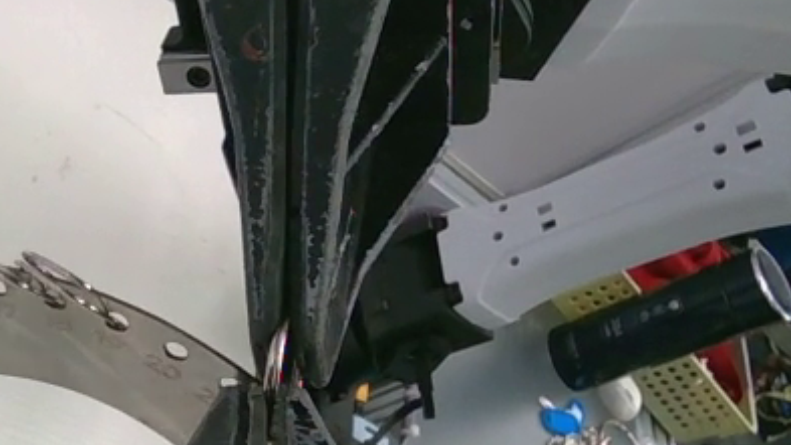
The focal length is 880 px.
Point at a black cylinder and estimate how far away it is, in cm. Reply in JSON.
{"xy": [733, 299], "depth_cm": 74.3}
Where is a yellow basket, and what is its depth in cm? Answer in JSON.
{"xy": [685, 399], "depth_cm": 93.1}
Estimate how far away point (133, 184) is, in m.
0.572
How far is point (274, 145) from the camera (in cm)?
14.8
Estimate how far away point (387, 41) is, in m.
0.173
